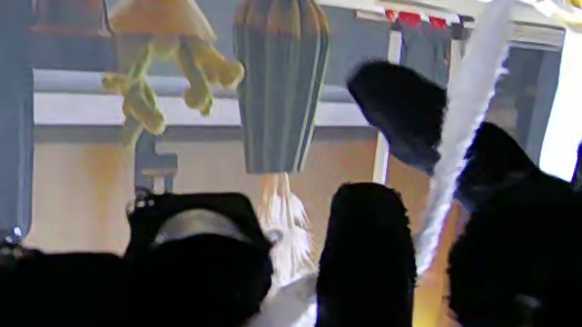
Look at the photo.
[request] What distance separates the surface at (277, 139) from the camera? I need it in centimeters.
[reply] 62.7 cm
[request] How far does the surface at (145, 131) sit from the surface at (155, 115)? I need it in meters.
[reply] 0.017 m
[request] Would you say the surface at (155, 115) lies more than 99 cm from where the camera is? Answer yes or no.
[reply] no
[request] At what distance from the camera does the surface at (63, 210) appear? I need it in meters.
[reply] 0.480 m
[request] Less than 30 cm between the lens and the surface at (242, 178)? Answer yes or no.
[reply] no
